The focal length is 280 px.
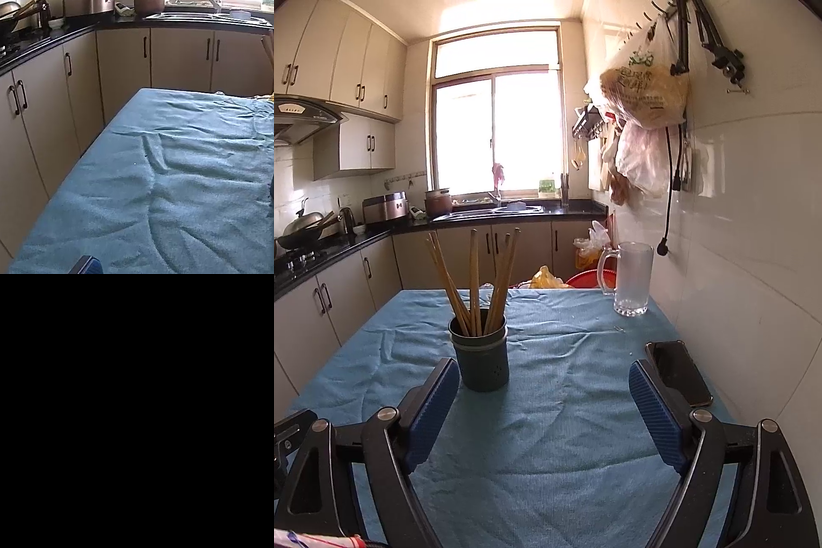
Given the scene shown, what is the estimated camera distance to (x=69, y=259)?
11.37 inches

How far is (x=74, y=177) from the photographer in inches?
16.48

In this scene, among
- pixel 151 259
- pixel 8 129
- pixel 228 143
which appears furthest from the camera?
pixel 8 129

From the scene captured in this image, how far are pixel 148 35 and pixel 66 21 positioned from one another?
0.58 meters

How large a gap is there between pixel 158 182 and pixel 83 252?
0.493ft

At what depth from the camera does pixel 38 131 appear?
125.9cm

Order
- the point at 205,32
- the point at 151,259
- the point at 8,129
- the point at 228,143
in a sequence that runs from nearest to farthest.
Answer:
the point at 151,259 < the point at 228,143 < the point at 8,129 < the point at 205,32

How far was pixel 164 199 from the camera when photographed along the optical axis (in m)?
0.36

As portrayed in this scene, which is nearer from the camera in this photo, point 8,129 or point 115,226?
point 115,226

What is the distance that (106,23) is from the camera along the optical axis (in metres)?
1.60

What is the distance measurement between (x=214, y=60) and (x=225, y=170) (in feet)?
4.01

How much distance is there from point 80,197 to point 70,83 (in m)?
1.19

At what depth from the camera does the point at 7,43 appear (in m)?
1.25

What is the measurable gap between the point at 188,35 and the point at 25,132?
3.220ft

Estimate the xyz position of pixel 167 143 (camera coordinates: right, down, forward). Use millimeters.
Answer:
(53, 12, 476)

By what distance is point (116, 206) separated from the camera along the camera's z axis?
35.7 cm

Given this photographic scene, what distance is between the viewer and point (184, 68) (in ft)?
5.16

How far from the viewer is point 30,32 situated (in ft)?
5.34

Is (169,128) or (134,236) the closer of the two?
(134,236)

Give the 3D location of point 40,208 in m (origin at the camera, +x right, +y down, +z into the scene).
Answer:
(-0.500, 0.326, 1.287)

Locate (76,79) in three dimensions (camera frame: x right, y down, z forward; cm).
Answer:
(-35.6, -32.6, 151.2)

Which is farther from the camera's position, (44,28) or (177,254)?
(44,28)

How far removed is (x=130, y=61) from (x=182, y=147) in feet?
4.24
